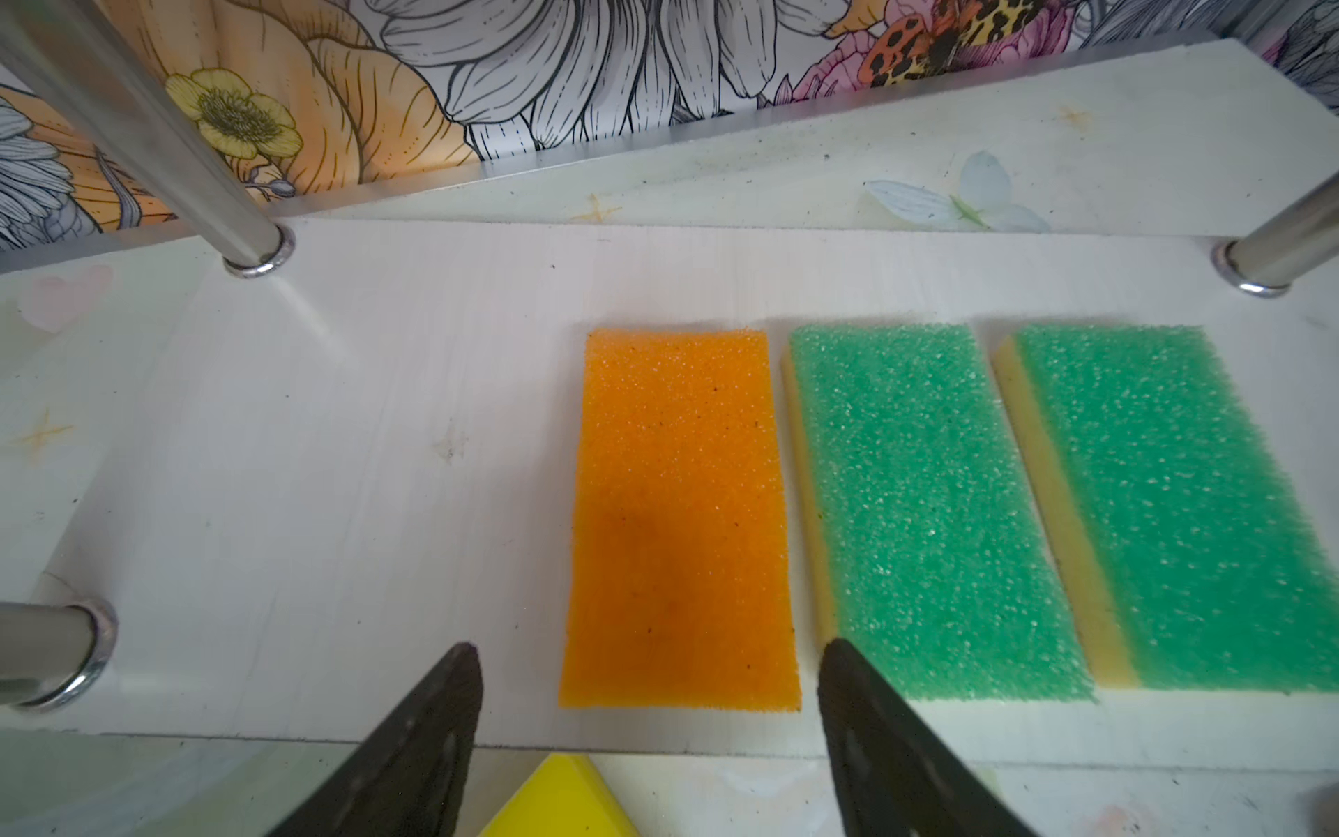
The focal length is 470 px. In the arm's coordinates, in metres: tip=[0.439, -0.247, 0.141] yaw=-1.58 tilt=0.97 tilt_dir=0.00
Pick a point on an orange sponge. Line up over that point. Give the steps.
Orange sponge: pixel (677, 522)
Going straight down, the gripper lands at: (649, 678)
Gap right in the image ≈ 0.010 m
Gap up in the image ≈ 0.041 m
Image right, in the arm's axes = (cos(yaw), sin(yaw)) = (cos(-1.58), sin(-1.58)) = (-0.009, -1.000)
Image up, in the arm's axes = (-sin(yaw), cos(yaw)) = (1.000, -0.009)
Move = gap right × image right + gap up × image up = 0.010 × (-0.009, -1.000) + 0.041 × (1.000, -0.009) = (0.041, -0.010) m
Target = tip + move = (0.439, -0.247) + (0.041, -0.010) = (0.480, -0.257) m
Distance to move = √(0.041² + (-0.010)²) = 0.042 m
Lined up already (within 0.02 m)? 0.042 ≥ 0.02, so no
